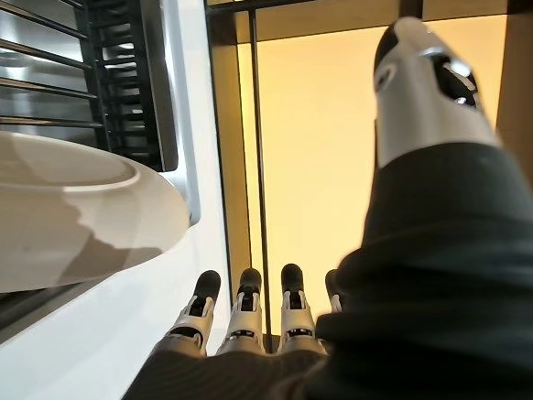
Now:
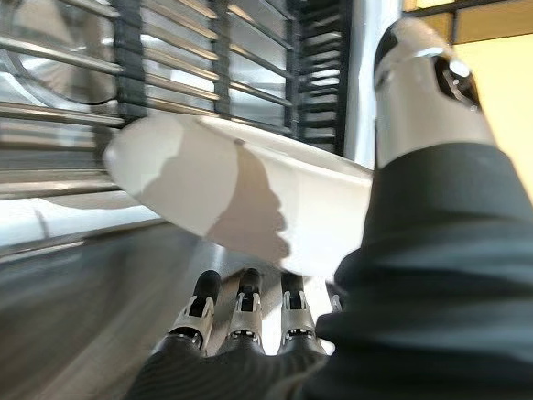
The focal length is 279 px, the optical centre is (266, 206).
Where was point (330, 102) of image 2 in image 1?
[138, 95]
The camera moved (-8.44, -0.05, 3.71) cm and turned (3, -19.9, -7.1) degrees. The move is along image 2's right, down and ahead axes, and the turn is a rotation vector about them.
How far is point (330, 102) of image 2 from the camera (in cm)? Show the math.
Same point in image 1: (138, 95)
Lens distortion: small
Corrected for the turn = (138, 95) rotated by (-3, 19.9, 7.1) degrees = (256, 112)
Disparity in x = 256 - 330 = -74 px
Pixels from centre = 256 - 266 = -10 px
Depth = (focal length * move right - pixels from centre * move ahead) / disparity = (279 * (-8.44) - (-10) * 3.71) / (-74) = (-2354.76 - (-37.1)) / (-74) = -2317.66 / (-74) = 31.3 cm
